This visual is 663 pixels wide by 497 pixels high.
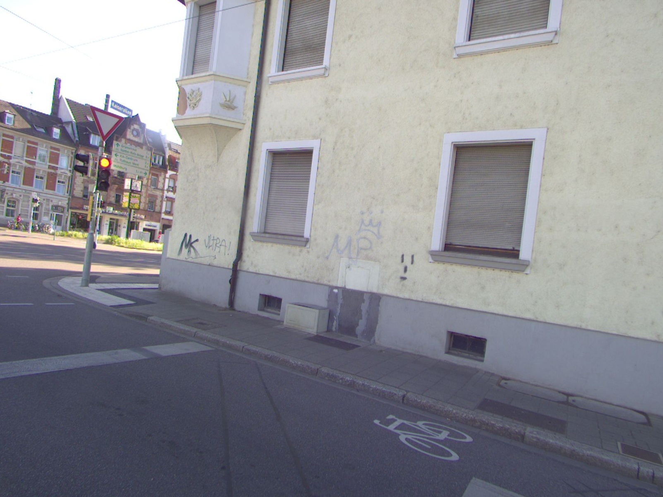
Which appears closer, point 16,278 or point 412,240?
point 412,240

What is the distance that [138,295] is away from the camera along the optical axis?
962 cm

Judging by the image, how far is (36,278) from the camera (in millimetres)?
10730

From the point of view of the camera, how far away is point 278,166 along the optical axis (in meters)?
8.92

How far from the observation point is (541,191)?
6.03 meters

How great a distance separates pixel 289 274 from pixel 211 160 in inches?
138

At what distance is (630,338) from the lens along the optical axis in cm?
532

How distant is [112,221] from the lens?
60.5 meters

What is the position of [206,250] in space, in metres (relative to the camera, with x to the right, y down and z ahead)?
(-2.97, 0.04, 9.70)

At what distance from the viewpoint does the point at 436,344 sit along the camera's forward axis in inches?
259

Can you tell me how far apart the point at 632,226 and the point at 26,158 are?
61.9 metres

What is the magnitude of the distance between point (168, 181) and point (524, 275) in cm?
6872

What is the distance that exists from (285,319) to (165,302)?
2928mm

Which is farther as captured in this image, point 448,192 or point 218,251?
point 218,251

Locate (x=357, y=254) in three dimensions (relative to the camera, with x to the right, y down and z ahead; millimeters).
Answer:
(486, 118, 7558)

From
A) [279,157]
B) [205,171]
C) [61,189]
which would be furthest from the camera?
[61,189]

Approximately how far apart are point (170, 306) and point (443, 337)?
5693 millimetres

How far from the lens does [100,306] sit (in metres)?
8.21

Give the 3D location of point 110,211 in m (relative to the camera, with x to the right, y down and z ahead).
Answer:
(-30.87, -5.04, 57.46)

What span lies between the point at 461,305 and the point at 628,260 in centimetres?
229

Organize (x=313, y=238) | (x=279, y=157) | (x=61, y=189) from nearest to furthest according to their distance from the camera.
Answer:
(x=313, y=238), (x=279, y=157), (x=61, y=189)

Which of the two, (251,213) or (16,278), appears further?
(16,278)

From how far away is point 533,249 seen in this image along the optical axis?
238 inches
